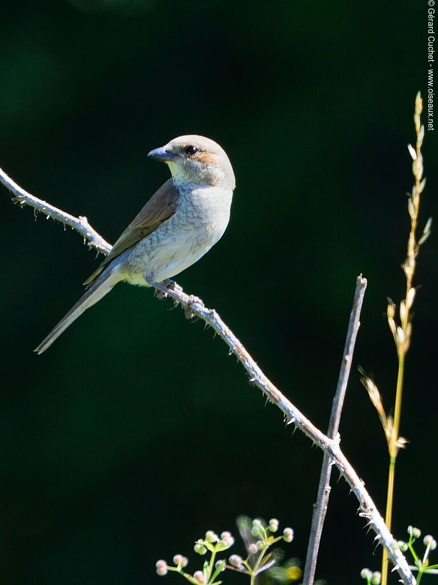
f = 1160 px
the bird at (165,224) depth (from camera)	0.658 m
